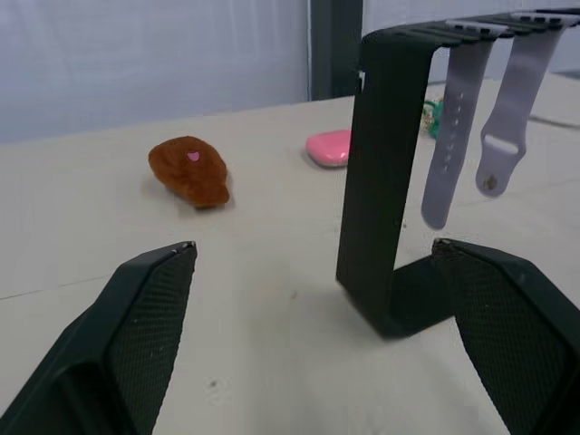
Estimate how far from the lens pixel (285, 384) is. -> 20.5 centimetres
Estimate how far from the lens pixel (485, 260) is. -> 7.8 centimetres
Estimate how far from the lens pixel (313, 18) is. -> 81.0 centimetres
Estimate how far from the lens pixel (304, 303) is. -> 25.5 centimetres
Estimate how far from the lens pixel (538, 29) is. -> 15.2 centimetres
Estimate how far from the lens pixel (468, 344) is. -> 8.5 centimetres
